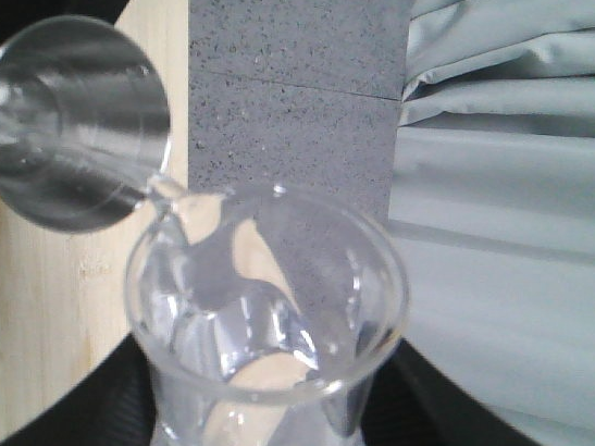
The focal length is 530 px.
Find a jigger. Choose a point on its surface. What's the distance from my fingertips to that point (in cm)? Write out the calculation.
Where the fingertips would meet: at (269, 364), depth ~ 11.7 cm
Jigger: at (70, 124), depth ~ 12.4 cm
Ahead = object depth - fingertip depth = 12.4 - 11.7 = 0.7 cm
Right of the fingertips ~ -4.6 cm
Down from the fingertips ~ -5.4 cm
Straight-line distance = sqrt(ahead**2 + right**2 + down**2) = sqrt(0.7**2 + (-4.6)**2 + (-5.4)**2) = 7.1 cm
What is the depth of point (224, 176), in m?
0.377
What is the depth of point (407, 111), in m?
0.576
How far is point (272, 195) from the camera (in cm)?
12.3
